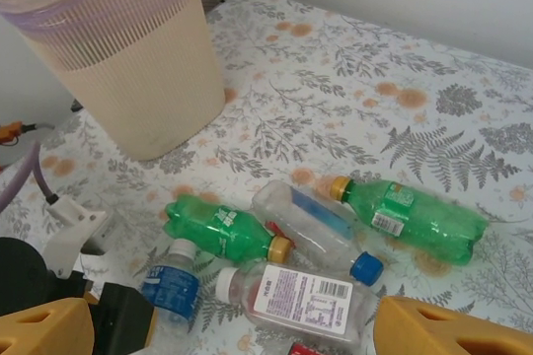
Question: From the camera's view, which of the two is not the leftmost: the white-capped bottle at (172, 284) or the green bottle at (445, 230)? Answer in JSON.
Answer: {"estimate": "the green bottle"}

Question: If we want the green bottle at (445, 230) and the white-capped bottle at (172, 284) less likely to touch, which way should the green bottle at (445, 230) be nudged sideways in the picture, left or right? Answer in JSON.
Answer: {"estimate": "right"}

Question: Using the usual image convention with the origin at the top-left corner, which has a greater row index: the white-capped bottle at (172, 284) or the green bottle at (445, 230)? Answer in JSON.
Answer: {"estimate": "the white-capped bottle"}

